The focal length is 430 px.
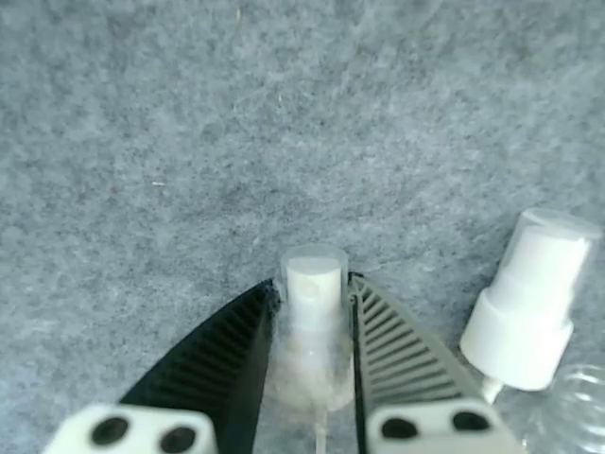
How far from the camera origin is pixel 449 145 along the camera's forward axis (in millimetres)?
88

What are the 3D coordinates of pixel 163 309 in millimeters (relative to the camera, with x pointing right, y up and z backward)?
(-37, -22, -113)

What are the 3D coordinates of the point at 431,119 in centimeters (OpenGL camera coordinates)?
(2.6, 2.1, -8.6)

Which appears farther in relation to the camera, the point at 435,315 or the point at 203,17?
the point at 435,315

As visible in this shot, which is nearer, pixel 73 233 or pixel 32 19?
pixel 32 19

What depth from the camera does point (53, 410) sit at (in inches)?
5.25

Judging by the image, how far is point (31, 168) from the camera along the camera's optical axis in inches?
3.80

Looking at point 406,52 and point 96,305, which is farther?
point 96,305

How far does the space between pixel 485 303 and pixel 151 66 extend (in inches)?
3.50

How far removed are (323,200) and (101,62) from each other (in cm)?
5.3

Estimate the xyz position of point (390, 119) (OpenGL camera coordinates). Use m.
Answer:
(0.018, 0.022, -0.087)

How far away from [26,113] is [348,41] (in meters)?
0.069

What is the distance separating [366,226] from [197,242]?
4.0 centimetres

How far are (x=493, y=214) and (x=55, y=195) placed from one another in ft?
0.327

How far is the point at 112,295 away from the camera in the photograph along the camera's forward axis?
4.39 inches

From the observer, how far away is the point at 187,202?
98 millimetres

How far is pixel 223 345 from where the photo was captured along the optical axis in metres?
0.102

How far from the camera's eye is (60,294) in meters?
0.112

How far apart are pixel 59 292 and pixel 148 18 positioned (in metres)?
0.073

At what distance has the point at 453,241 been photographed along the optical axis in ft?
0.323

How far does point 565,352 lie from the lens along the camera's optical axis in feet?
0.367
